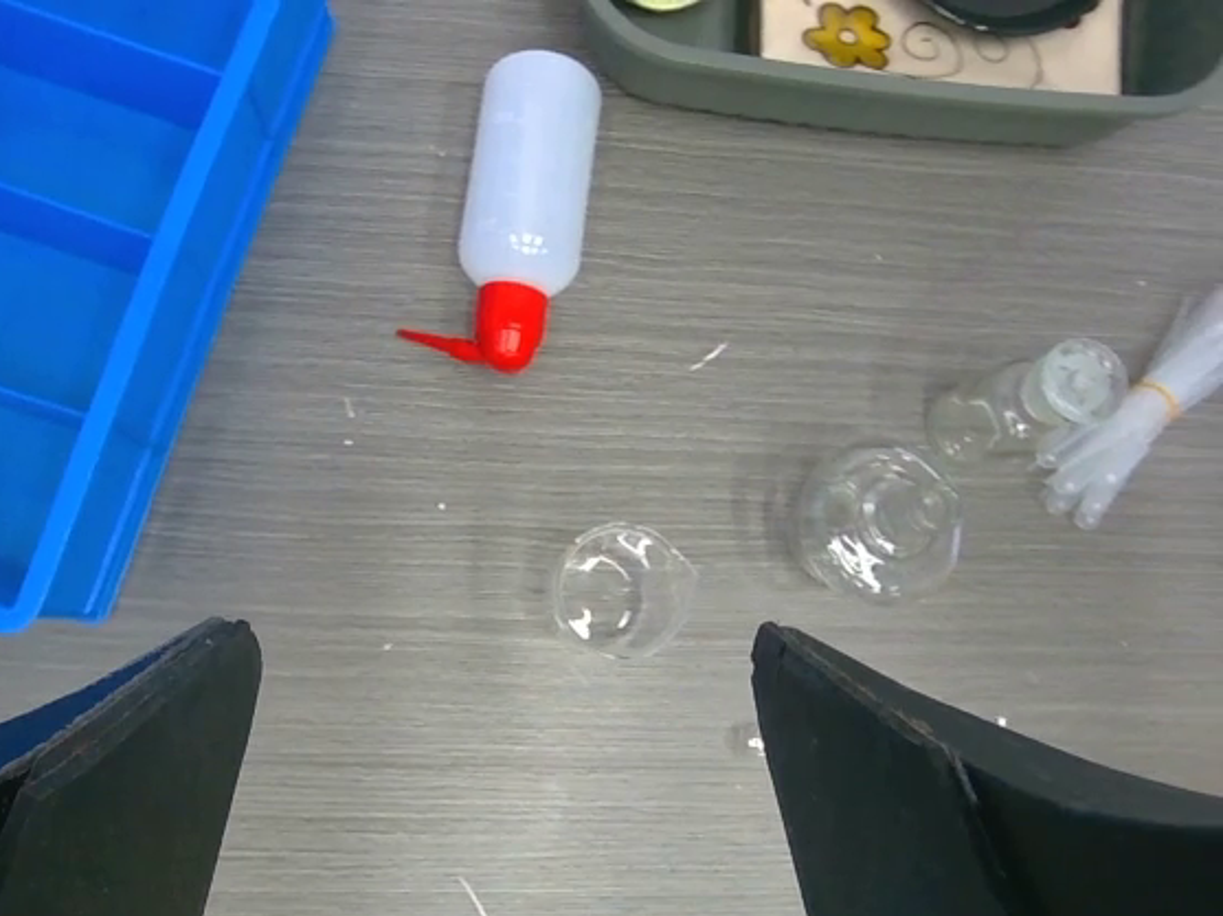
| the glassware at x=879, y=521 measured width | 2.8 inches |
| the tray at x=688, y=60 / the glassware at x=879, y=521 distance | 9.2 inches |
